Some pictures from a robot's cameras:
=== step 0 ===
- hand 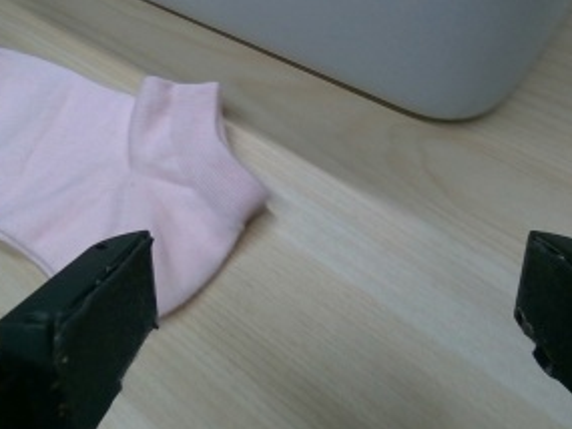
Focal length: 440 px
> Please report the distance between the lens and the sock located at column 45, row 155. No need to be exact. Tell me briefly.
It's 20 centimetres away.
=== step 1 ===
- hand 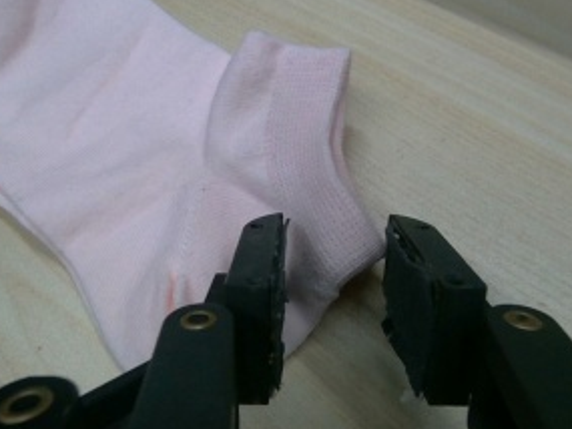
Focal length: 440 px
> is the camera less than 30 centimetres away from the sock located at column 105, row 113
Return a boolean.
true
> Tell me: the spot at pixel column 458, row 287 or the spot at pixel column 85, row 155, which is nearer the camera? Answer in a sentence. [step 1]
The spot at pixel column 458, row 287 is nearer the lens.
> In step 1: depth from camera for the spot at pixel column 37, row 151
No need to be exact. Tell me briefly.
Estimated at 14 centimetres.
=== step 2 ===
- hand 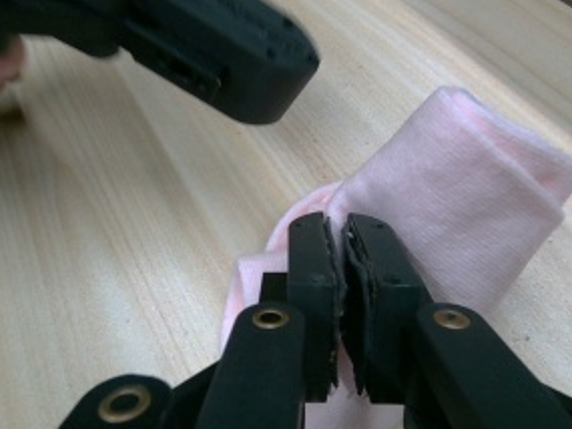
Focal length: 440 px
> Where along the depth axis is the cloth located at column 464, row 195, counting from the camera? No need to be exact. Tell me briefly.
About 8 centimetres.
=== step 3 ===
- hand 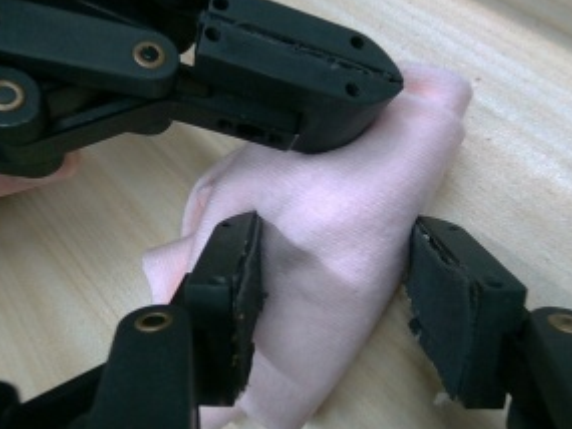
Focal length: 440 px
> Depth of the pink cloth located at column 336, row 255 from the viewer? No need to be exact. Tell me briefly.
9 centimetres or so.
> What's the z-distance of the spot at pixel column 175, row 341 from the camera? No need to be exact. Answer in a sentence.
The spot at pixel column 175, row 341 sits about 6 centimetres away.
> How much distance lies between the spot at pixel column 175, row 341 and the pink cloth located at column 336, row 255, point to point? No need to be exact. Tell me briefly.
Estimated: 4 centimetres.
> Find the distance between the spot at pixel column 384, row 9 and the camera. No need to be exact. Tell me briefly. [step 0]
Close to 14 centimetres.
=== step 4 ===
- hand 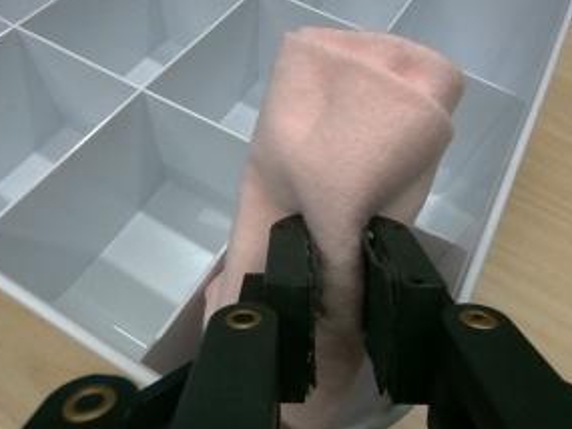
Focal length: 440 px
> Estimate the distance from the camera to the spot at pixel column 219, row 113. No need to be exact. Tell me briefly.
About 22 centimetres from the camera.
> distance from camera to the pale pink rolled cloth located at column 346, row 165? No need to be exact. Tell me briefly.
Maybe 8 centimetres.
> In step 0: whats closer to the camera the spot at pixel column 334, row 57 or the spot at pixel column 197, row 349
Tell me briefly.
The spot at pixel column 197, row 349 is in front.
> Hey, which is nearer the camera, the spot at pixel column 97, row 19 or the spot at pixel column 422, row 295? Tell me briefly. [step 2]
The spot at pixel column 422, row 295 sits closer.
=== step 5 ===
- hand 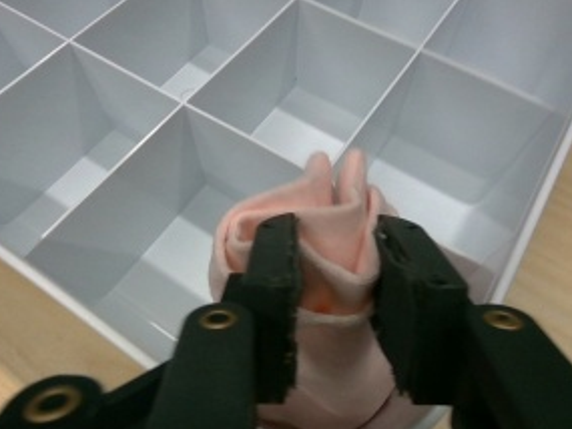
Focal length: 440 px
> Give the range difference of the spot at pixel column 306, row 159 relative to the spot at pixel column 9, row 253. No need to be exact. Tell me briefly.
About 11 centimetres.
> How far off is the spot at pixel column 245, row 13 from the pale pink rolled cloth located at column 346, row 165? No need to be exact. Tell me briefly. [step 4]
Approximately 14 centimetres.
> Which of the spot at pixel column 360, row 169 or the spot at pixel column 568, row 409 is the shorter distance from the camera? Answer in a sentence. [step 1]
The nearer one is the spot at pixel column 568, row 409.
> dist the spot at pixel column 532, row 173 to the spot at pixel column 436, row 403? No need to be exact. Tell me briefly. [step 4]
Just about 19 centimetres.
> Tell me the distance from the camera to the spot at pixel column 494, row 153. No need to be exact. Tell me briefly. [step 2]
It's roughly 8 centimetres from the lens.
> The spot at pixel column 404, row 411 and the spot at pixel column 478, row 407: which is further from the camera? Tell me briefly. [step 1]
The spot at pixel column 404, row 411, I'd say.
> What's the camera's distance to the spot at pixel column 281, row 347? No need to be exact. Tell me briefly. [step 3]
That's 9 centimetres.
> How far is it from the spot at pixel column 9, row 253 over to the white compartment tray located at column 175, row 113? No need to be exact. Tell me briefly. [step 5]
The distance is about 8 centimetres.
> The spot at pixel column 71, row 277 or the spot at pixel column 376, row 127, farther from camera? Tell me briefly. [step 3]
The spot at pixel column 71, row 277, by depth.
